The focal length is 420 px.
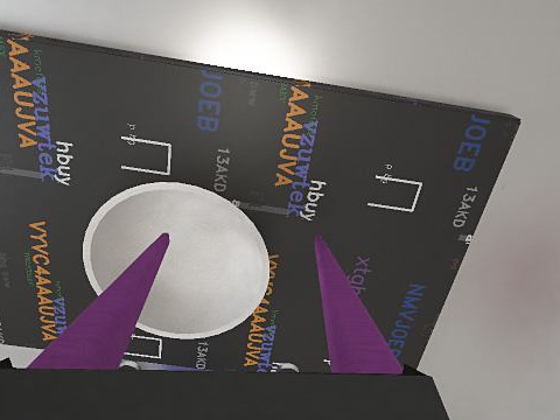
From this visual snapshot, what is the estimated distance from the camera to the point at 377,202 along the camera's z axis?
180 mm

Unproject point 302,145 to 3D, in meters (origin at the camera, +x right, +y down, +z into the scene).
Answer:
(0.009, -0.026, 0.169)

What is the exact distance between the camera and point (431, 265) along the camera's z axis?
19.5 cm

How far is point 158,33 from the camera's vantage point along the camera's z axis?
0.159 meters

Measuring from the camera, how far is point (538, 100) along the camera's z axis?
170mm

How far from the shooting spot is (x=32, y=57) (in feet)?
0.507

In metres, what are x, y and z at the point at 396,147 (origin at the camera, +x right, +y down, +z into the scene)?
(0.047, -0.025, 0.170)

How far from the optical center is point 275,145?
6.67 inches

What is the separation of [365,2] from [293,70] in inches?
1.41

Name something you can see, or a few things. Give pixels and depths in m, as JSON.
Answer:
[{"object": "bowl", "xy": [195, 264], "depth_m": 0.190}, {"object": "book", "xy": [230, 140], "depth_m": 0.169}]

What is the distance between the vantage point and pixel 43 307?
0.678ft

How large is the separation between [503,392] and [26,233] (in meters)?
0.270

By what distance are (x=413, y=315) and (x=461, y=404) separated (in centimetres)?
8.6

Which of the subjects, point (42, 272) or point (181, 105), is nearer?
point (181, 105)

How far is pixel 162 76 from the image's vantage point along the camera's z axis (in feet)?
0.517

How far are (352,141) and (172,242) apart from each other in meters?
0.090
